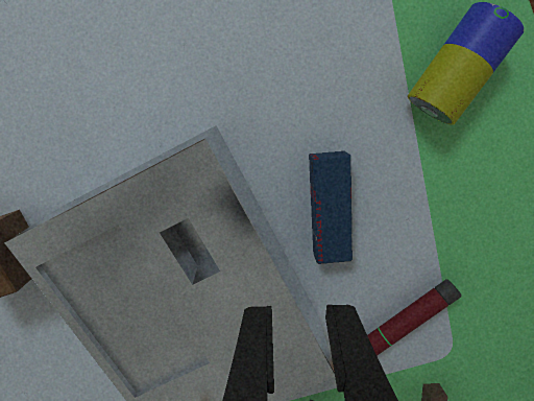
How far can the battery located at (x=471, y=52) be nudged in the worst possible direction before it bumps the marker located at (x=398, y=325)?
114 mm

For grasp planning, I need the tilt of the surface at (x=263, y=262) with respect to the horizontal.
0 degrees

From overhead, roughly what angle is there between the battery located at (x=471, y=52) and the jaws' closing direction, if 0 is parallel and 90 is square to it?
56 degrees

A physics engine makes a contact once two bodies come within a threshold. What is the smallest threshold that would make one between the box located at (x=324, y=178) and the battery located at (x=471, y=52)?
50 mm

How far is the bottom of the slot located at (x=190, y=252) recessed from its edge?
23 mm

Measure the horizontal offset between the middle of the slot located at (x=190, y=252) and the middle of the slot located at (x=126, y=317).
53 mm

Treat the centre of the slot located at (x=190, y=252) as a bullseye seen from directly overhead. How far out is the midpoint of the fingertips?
50 mm

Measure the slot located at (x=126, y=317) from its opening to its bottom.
4 mm

